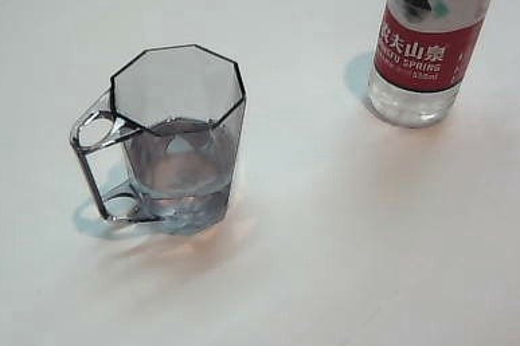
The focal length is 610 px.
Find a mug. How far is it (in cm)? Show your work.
Position in the image: (172, 103)
Endpoints: (139, 222), (171, 48)
Size in pixels = sqrt((171 - 139)^2 + (222 - 48)^2) = 177 px
Actual size ≈ 11.6 cm
Depth = focal length * actual size / size in pixels = 610 * 11.6 / 177 = 40.0 cm
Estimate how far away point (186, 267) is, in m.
0.389
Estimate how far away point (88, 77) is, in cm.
52.1
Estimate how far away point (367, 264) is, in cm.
38.2
